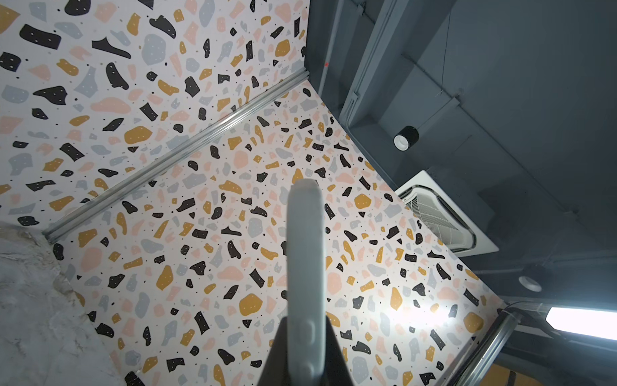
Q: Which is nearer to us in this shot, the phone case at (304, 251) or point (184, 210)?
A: The phone case at (304, 251)
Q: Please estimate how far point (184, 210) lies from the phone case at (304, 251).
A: ~75 centimetres
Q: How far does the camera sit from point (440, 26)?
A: ~224 centimetres
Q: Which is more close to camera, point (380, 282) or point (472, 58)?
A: Point (380, 282)
